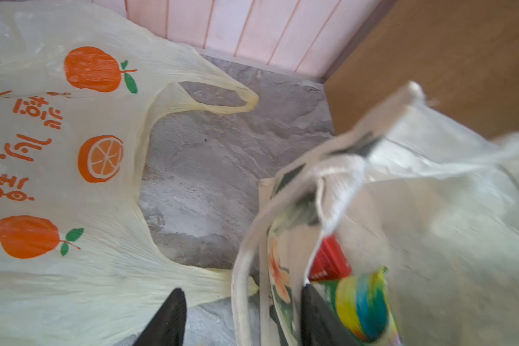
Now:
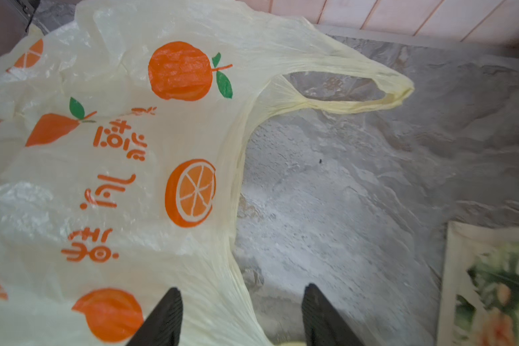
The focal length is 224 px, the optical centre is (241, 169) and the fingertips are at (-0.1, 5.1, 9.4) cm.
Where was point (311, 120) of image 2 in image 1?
[199, 112]
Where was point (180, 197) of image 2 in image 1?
[92, 162]
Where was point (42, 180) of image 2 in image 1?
out of view
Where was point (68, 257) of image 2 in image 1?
out of view
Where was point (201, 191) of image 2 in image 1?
[110, 157]
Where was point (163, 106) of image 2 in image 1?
[77, 93]
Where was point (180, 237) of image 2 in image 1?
[90, 190]
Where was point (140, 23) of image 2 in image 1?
[57, 28]
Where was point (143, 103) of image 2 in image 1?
[58, 88]
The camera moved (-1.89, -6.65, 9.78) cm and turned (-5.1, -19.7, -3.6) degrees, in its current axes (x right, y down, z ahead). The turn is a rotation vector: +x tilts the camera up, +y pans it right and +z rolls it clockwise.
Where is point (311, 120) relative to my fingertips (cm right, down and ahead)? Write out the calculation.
In image 1: (199, 112)
Lens distortion: small
Corrected for the turn = (199, 112) rotated by (5.1, 19.7, 3.6) degrees = (281, 90)
Shift in x = 281 - 311 = -30 px
Pixels from centre = 281 - 241 = 40 px
Depth = (focal length * move right - pixels from centre * move ahead) / shift = (224 * (-1.89) - 40 * 9.78) / (-30) = (-423.36 - 391.2) / (-30) = -814.56 / (-30) = 27.2 cm
Right of the camera ≈ 8.5 cm
Down from the camera ≈ -5.6 cm
From the fingertips = (right, down, depth) - fingertips = (8.5, -5.6, 27.2) - (-0.1, 5.1, 9.4) = (8.6, -10.7, 17.8) cm
Would closing now pinch that exact spot? no
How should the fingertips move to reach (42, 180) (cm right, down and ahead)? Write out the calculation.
In image 1: out of view, so can't triangulate
Depth ≈ 14.8 cm
Right of the camera = (x - centre x) * depth / focal length = (42 - 241) * 14.8 / 224 = -13.1 cm
Down from the camera = (y - centre y) * depth / focal length = (180 - 169) * 14.8 / 224 = 0.7 cm
From the fingertips = (right, down, depth) - fingertips = (-13.1, 0.7, 14.8) - (-0.1, 5.1, 9.4) = (-13.0, -4.4, 5.4) cm
Would closing now pinch that exact spot? no
